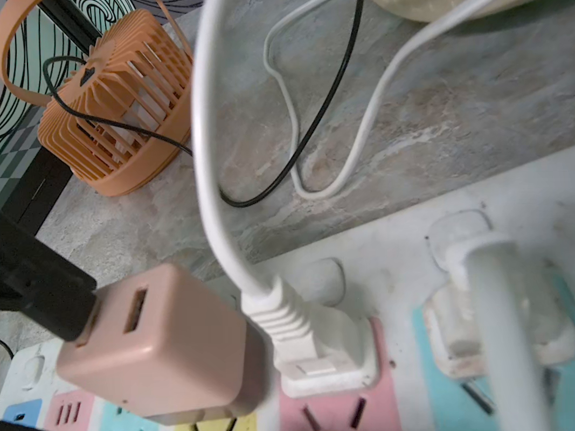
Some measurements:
toward the orange fan, the camera-relative depth direction for the pinkish adapter: farther
The vertical direction in the picture that takes the orange fan to the pinkish adapter is down.
Centring the orange fan horizontally in the photo means moving it to the right.
